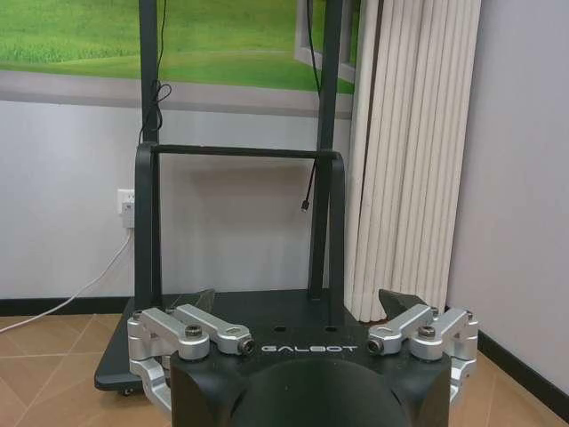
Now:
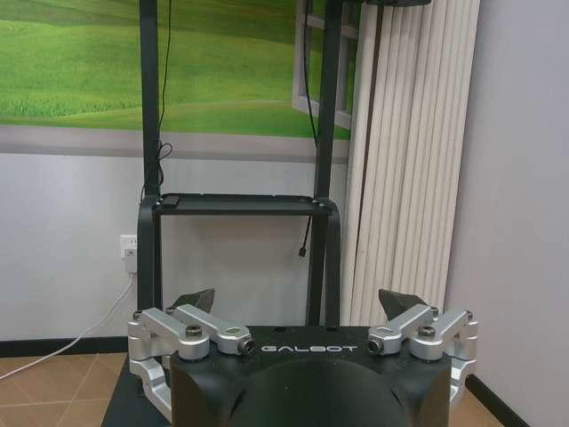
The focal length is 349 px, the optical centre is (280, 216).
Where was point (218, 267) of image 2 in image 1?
[218, 225]
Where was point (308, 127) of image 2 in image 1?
[312, 80]
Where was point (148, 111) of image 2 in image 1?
[146, 52]
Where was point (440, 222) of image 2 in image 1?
[446, 177]
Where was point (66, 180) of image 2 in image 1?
[61, 130]
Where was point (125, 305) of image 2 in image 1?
[123, 262]
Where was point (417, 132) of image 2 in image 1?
[423, 81]
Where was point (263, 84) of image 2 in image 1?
[265, 33]
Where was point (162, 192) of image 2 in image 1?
[161, 141]
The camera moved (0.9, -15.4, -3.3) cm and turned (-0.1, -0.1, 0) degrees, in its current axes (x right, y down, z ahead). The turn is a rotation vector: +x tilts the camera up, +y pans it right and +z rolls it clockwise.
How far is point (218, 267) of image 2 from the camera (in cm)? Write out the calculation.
In image 1: (218, 225)
Lens distortion: small
Without the rotation = (218, 225) rotated by (0.1, 0.1, 0) degrees = (219, 224)
Parallax in y = 224 - 267 = -43 px
Pixels from centre = 224 - 216 = 8 px
Depth = (focal length * move down - pixels from centre * move ahead) / parallax = (349 * (-15.4) - 8 * (-3.3)) / (-43) = (-5374.6 - (-26.4)) / (-43) = -5348.2 / (-43) = 124.4 cm
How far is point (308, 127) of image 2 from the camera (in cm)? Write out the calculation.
In image 1: (312, 80)
Lens distortion: small
Without the rotation = (312, 80) rotated by (0.1, 0.1, 0) degrees = (313, 79)
Parallax in y = 79 - 127 = -48 px
Pixels from centre = 79 - 216 = -137 px
Depth = (focal length * move down - pixels from centre * move ahead) / parallax = (349 * (-15.4) - (-137) * (-3.3)) / (-48) = (-5374.6 - 452.1) / (-48) = -5826.7 / (-48) = 121.4 cm
